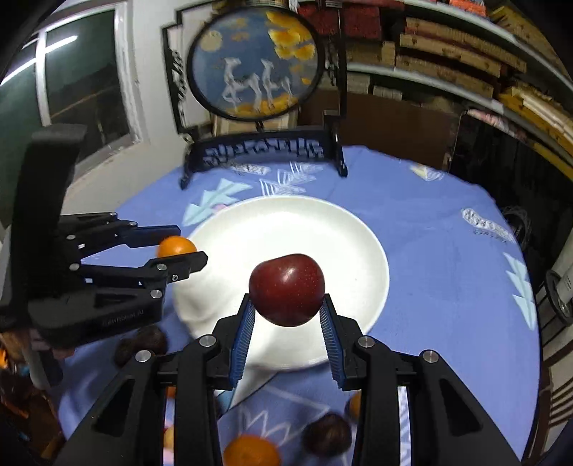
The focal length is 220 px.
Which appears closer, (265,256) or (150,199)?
(265,256)

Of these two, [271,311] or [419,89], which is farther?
[419,89]

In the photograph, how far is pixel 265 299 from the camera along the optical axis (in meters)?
0.102

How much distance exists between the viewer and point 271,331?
0.215 metres

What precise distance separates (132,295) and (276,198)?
0.273m

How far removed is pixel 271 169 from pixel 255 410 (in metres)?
0.481

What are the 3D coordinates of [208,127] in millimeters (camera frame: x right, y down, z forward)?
(-579, -854, 1381)

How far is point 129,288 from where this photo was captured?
0.104 metres

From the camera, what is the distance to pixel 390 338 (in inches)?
8.03

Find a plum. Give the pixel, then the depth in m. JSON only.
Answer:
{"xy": [287, 285], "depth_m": 0.100}

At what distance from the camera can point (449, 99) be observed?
70.8 centimetres

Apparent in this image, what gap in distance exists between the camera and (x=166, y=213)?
0.397 m

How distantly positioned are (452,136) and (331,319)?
117.5 centimetres

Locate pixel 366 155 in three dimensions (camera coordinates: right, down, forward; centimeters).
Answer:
(22.2, -25.0, 55.9)

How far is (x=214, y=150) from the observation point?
0.486 meters

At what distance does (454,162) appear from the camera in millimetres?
784

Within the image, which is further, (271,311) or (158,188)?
(158,188)

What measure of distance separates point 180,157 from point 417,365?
1612 mm
